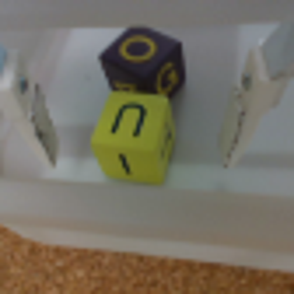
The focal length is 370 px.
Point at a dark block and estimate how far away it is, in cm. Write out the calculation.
Position in the image: (141, 61)
Opposite edges: (103, 55), (183, 65)
Size in the image = sqrt((183 - 103)^2 + (65 - 55)^2) = 81 px
Actual size ≈ 4.6 cm
Depth = focal length * actual size / size in the image = 370 * 4.6 / 81 = 21.0 cm
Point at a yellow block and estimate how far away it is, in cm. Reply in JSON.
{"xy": [134, 138], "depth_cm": 17.0}
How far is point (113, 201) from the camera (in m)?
0.103
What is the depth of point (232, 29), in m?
0.247
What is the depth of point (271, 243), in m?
0.099
